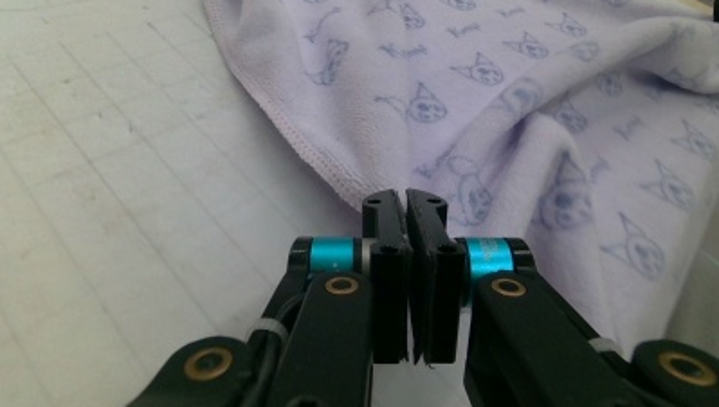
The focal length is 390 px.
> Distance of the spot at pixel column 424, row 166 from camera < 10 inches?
yes
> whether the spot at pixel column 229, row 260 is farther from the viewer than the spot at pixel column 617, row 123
no
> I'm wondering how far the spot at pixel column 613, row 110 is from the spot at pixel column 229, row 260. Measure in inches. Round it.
approx. 9 inches
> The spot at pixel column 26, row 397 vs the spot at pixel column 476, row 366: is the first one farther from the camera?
yes
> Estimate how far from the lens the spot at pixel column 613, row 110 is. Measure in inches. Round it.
approx. 9 inches
